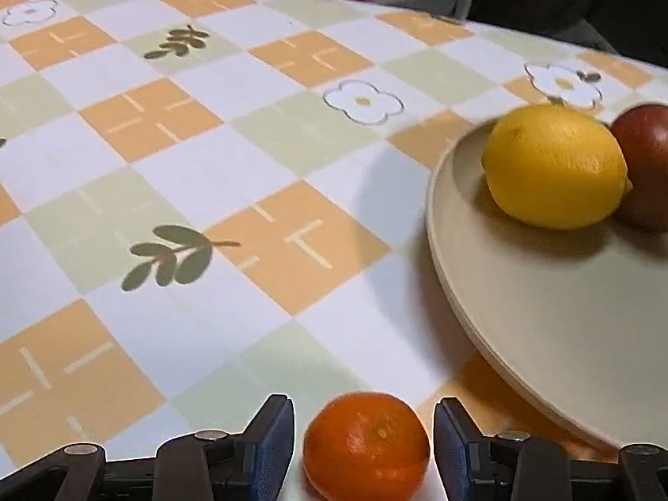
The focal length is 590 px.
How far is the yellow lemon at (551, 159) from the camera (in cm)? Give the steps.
Actual size ≈ 5.5 cm
Edge pixels: (537, 104), (571, 229)
Apparent size = √((571 - 537)² + (229 - 104)²) = 130 px
Distance = focal length · actual size / apparent size = 590 · 5.5 / 130 = 25.0 cm
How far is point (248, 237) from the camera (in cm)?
23.7
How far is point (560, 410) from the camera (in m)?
0.17
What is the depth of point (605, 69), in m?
0.41
